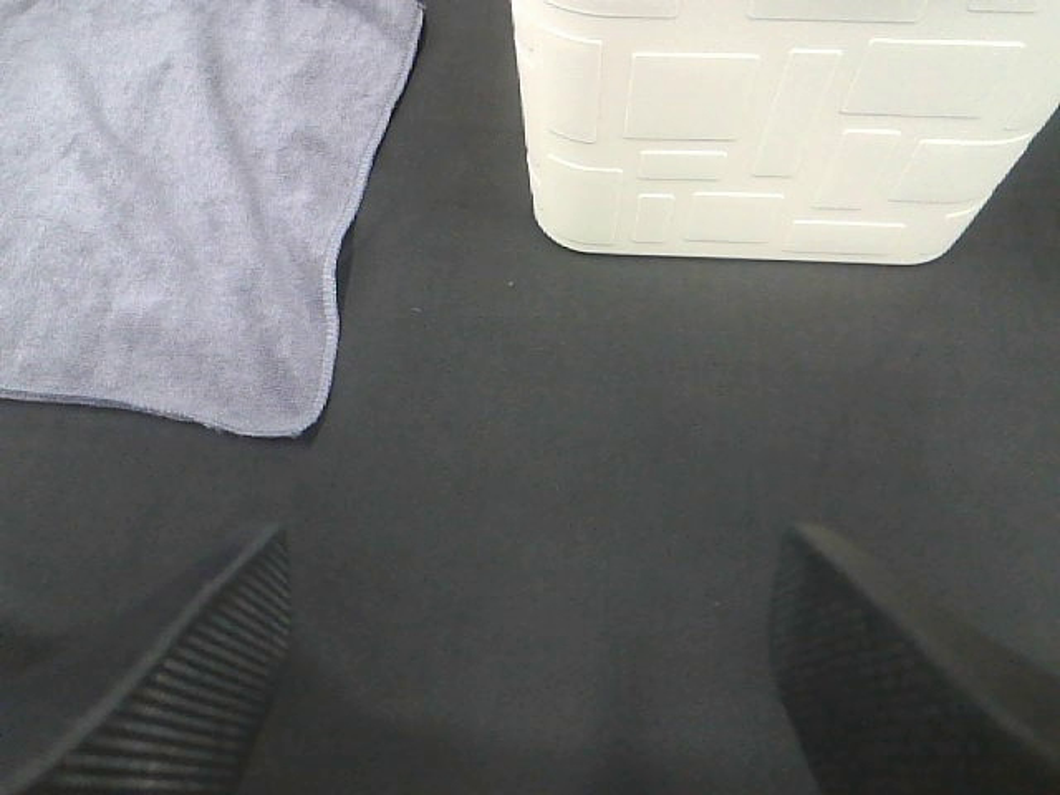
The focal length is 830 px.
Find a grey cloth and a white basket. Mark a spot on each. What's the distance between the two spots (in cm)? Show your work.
Grey cloth: at (189, 141), depth: about 47.5 cm
White basket: at (840, 131), depth: about 33.9 cm
Offset across the image: about 32.1 cm
Depth offset = 47.5 - 33.9 = 13.6 cm
Distance = sqrt(offset across the image^2 + depth offset^2) = sqrt(32.1^2 + 13.6^2) = 34.9 cm
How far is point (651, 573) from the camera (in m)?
0.334
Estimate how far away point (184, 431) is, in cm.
37.3
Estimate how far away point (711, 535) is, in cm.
34.2
